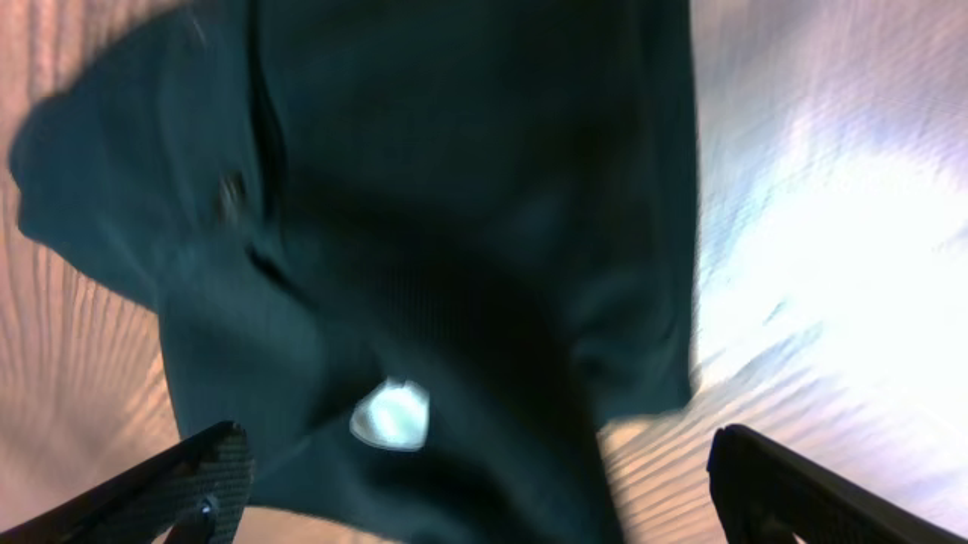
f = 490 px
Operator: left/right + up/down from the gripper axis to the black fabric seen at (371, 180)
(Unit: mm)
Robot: Left: 41mm, up: 25mm
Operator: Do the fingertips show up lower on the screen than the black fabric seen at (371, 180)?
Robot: Yes
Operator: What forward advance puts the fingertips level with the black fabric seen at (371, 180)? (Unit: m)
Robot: 0.11m
